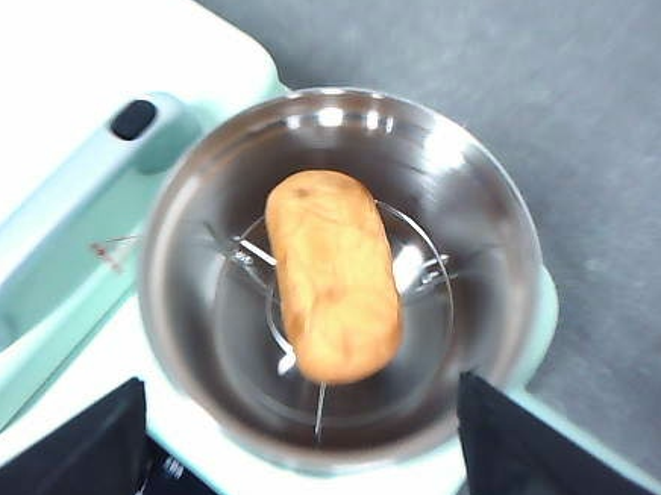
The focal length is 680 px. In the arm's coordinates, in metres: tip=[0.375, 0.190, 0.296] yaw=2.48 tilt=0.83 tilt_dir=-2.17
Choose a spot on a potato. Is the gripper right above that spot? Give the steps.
Potato: at (326, 235)
Where the gripper would land: (321, 479)
Offset right in the image ≈ 0.002 m
Offset up in the image ≈ 0.090 m
Image right, in the arm's axes = (cos(yaw), sin(yaw)) = (cos(2.48), sin(2.48)) = (-0.789, 0.614)
Image up, in the arm's axes = (-sin(yaw), cos(yaw)) = (-0.614, -0.789)
Move = offset right · image right + offset up · image up = 0.002 · (-0.789, 0.614) + 0.090 · (-0.614, -0.789) = (-0.057, -0.070) m
New position = tip + move = (0.375, 0.190) + (-0.057, -0.070) = (0.318, 0.120) m
Distance to move = √((-0.057)² + (-0.070)²) = 0.090 m
Lined up (within 0.02 m)? 0.090 ≥ 0.02, so no
